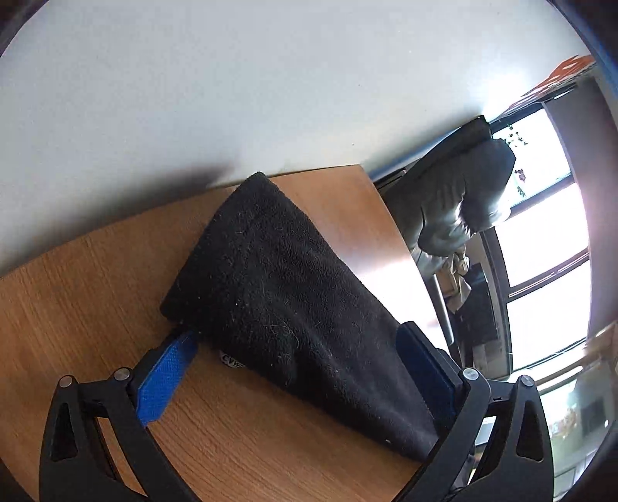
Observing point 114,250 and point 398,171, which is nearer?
point 114,250

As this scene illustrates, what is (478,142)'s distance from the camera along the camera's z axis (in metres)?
0.61

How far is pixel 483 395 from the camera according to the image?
4.8cm

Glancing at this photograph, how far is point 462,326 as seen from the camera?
134.5 cm

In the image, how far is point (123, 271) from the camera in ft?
0.45

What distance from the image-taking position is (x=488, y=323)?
123.6 centimetres

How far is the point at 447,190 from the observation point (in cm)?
71.9

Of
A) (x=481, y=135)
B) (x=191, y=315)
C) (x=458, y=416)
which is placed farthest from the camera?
(x=481, y=135)

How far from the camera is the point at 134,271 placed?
0.470 feet

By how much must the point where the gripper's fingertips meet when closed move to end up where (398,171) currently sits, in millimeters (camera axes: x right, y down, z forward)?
(363, -342, 667)

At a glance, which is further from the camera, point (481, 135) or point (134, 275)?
point (481, 135)

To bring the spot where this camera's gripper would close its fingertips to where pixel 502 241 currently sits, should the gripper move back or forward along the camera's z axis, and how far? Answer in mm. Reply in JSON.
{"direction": "forward", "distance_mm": 1221}

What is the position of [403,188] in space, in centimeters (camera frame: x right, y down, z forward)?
(36.1, -23.1, 76.2)

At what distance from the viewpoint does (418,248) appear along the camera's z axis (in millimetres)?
916

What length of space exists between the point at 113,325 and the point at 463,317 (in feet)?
5.82

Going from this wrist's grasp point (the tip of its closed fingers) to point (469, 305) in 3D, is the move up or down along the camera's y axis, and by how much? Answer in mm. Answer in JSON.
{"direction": "down", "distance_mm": 308}

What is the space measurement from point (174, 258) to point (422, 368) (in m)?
0.18

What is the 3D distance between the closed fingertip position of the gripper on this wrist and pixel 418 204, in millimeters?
787

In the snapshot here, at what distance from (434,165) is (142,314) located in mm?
890

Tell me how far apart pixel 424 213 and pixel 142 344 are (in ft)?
2.91

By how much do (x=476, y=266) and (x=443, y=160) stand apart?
1111 mm

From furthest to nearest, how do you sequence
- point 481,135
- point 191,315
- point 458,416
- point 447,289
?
1. point 447,289
2. point 481,135
3. point 191,315
4. point 458,416

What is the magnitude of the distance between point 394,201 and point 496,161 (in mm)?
439

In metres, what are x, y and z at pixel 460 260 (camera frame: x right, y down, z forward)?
(0.972, 0.040, 1.223)

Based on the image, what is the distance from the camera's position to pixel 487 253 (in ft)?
4.70

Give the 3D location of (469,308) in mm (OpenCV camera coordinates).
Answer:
(1133, 366, 1287)

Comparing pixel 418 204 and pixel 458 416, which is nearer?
pixel 458 416
